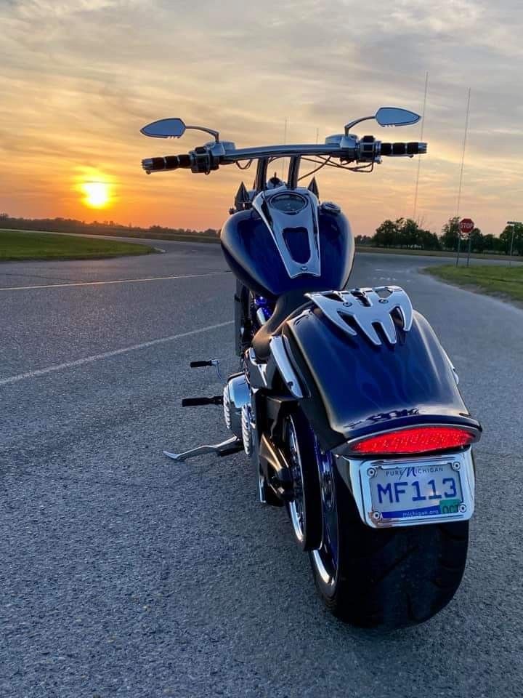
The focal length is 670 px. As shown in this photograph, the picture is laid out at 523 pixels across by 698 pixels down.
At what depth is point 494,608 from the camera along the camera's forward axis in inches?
97.5

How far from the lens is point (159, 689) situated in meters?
1.97

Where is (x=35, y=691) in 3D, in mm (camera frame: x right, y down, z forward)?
(-652, 988, 1938)

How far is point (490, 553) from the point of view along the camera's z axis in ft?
9.54

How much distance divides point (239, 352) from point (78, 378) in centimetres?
203

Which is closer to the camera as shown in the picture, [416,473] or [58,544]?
[416,473]

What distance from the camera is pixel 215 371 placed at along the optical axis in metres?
5.97

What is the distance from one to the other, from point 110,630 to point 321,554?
0.78m

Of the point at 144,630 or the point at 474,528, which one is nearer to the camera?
the point at 144,630

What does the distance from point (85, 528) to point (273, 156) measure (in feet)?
7.38

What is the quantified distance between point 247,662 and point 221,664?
8 centimetres

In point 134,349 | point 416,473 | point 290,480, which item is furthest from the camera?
point 134,349

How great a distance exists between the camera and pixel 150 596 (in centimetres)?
246

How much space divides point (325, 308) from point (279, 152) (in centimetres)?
172

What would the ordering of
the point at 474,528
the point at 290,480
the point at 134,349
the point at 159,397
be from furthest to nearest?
the point at 134,349 > the point at 159,397 > the point at 474,528 > the point at 290,480

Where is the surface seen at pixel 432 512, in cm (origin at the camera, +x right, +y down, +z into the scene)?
(50, 48, 196)

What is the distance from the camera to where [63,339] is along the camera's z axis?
7.02 m

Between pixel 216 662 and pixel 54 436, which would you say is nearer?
pixel 216 662

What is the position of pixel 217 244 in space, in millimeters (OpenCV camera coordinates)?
(-2964, -7030, 45188)

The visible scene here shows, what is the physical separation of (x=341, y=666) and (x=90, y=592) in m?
0.95

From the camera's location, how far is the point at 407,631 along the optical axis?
2324 millimetres

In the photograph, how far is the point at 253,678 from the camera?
6.70ft

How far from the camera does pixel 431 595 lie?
2154 mm
